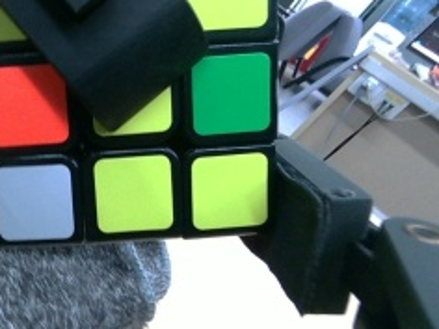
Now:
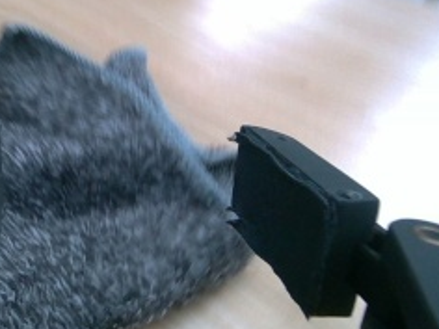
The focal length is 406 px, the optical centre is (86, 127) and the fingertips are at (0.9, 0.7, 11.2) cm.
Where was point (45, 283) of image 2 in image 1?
out of view
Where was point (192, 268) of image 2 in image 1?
[106, 320]
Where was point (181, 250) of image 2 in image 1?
[101, 302]
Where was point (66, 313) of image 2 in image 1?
out of view
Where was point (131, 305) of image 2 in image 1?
out of view
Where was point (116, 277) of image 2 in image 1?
[46, 314]
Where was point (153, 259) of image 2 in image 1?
[78, 305]
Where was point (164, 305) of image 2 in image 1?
out of view
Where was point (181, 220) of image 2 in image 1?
[103, 277]
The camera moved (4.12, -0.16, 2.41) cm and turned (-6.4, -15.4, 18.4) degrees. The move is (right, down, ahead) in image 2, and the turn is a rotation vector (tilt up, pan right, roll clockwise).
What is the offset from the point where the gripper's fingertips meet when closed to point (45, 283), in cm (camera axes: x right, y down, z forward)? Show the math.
Match in image 1: out of view, so can't triangulate
Depth by eye ≈ 15.1 cm
Right of the camera = (x - centre x) · depth / focal length = (45 - 86) · 15.1 / 406 = -1.5 cm
Down from the camera = (y - centre y) · depth / focal length = (283 - 127) · 15.1 / 406 = 5.8 cm
Offset = (right, down, depth) - fingertips = (-1.5, 5.8, 15.1) - (0.9, 0.7, 11.2) = (-2.4, 5.1, 3.9) cm
Between the fingers? no
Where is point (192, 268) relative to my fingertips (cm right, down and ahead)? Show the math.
Match in image 1: (106, 320)
Lens distortion: small
Without the rotation = (106, 320) rotated by (6.4, 15.4, -18.4) degrees = (270, 245)
Shift in x = 270 - 192 = 78 px
Pixels from centre = 270 - 86 = 184 px
Depth = (focal length · move right - pixels from centre · move ahead) / shift = (406 · 4.12 - 184 · 2.41) / 78 = (1672.72 - 443.44) / 78 = 1229.28 / 78 = 15.8 cm
Right of the camera = (x - centre x) · depth / focal length = (192 - 86) · 15.8 / 406 = 4.1 cm
Down from the camera = (y - centre y) · depth / focal length = (268 - 127) · 15.8 / 406 = 5.5 cm
Offset = (right, down, depth) - fingertips = (4.1, 5.5, 15.8) - (0.9, 0.7, 11.2) = (3.2, 4.8, 4.6) cm
Between the fingers? no
